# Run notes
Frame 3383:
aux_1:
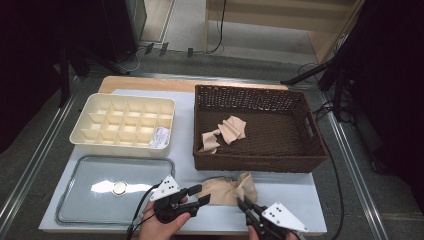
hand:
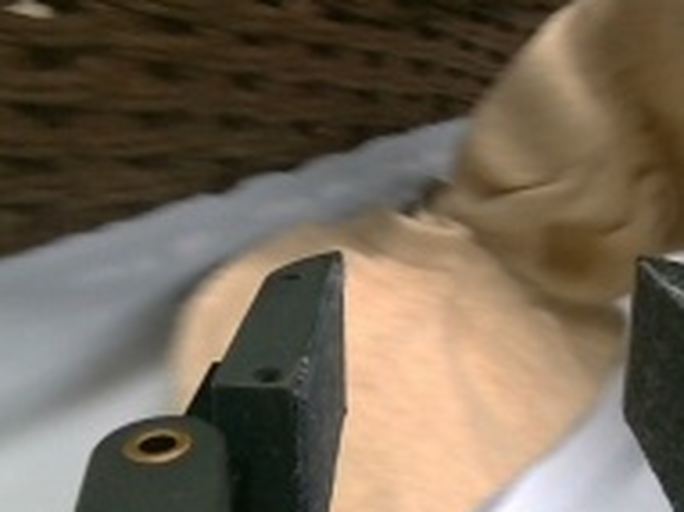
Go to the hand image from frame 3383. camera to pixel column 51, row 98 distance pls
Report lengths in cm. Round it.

About 15 cm.

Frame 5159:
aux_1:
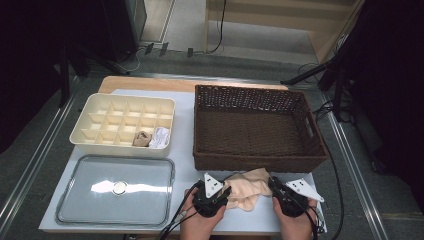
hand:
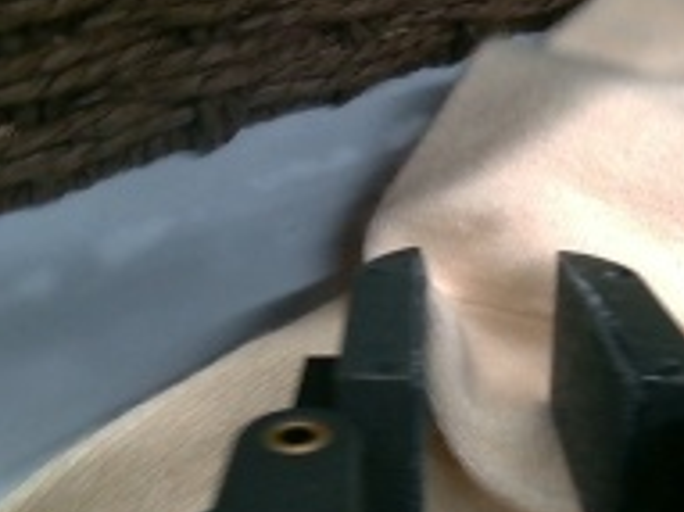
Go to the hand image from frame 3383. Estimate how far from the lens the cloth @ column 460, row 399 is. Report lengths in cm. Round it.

About 19 cm.

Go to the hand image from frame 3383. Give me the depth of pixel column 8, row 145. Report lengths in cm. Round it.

About 15 cm.

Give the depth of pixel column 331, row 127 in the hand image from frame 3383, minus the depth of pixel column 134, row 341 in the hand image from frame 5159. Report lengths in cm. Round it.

12 cm.

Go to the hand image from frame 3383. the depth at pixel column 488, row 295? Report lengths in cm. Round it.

About 22 cm.

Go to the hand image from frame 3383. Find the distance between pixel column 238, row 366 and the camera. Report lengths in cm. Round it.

About 8 cm.

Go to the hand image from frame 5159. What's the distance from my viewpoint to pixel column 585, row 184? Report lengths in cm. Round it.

About 11 cm.

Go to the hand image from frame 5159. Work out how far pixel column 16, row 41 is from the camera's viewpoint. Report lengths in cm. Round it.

About 10 cm.

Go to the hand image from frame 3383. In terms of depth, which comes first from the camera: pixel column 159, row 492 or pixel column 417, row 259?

Pixel column 159, row 492.

